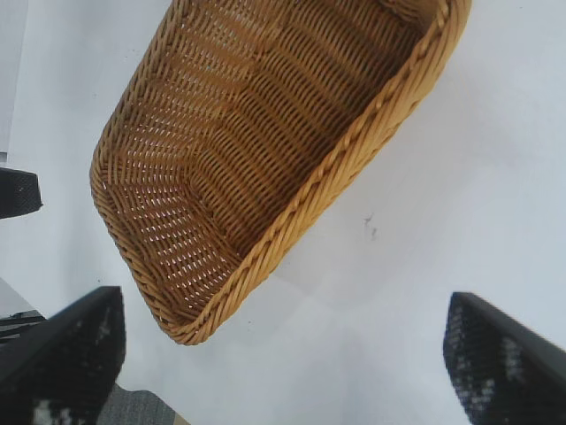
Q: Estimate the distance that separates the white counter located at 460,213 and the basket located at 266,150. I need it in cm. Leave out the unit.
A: 15.1
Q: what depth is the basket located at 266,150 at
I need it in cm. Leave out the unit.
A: 35.2
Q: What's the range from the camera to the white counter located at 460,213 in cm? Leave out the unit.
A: 27.0
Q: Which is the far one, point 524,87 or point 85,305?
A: point 524,87
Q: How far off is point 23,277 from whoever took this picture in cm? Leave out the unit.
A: 56.7
